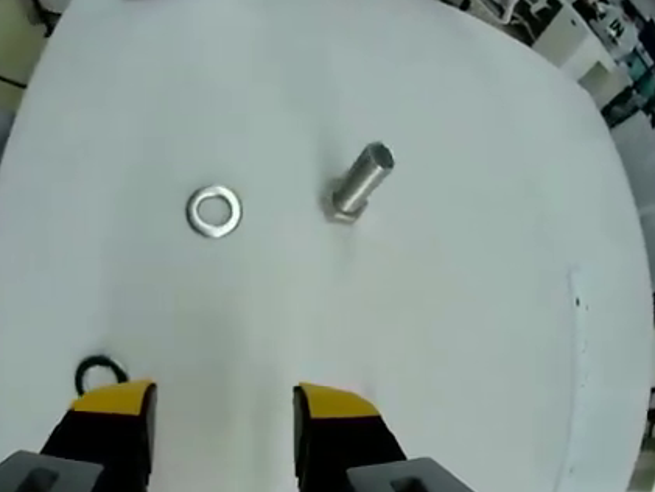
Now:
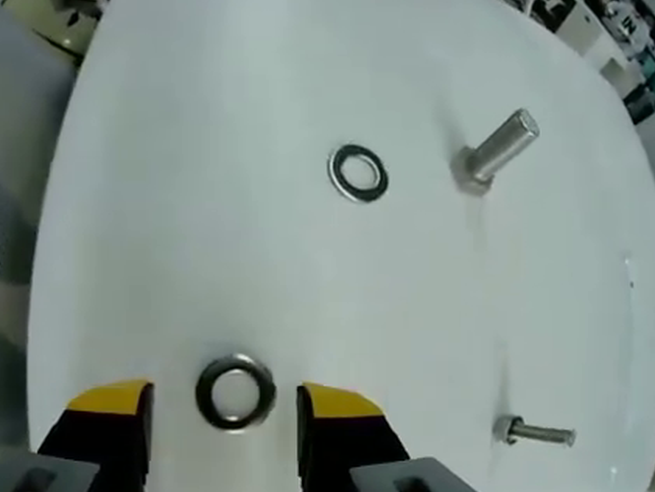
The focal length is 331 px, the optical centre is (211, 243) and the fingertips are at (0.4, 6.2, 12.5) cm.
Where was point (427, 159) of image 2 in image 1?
[291, 193]
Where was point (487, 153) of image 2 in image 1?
[346, 188]
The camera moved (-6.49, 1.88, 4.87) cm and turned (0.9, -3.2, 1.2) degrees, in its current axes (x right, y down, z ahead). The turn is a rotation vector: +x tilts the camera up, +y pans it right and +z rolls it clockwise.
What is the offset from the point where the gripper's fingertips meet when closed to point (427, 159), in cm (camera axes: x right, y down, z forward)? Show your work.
Match in image 1: (291, 193)
Lens distortion: too large to triangulate
Depth by eye ≈ 16.5 cm
Right of the camera ≈ 13.1 cm
Down from the camera ≈ -5.1 cm
Offset = (right, down, depth) - fingertips = (13.1, -5.1, 16.5) - (0.4, 6.2, 12.5) = (12.7, -11.3, 4.0) cm
Is that point where the fingertips would close? no
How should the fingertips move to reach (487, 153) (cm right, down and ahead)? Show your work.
Match in image 1: (346, 188)
Lens distortion: too large to triangulate
Depth by eye ≈ 13.3 cm
Right of the camera ≈ 15.7 cm
Down from the camera ≈ -5.1 cm
Offset = (right, down, depth) - fingertips = (15.7, -5.1, 13.3) - (0.4, 6.2, 12.5) = (15.3, -11.3, 0.8) cm
Is that point where the fingertips would close? no
